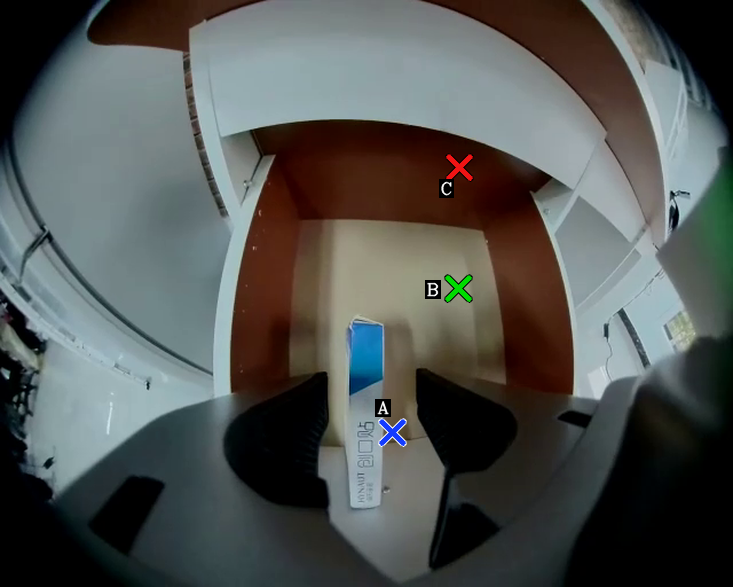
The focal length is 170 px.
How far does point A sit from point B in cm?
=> Somewhere around 19.1 centimeters.
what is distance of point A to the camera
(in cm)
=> Depth: 15.8 centimeters.
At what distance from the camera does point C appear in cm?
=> Roughly 12.9 centimeters.
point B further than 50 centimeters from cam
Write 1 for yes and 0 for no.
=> 0
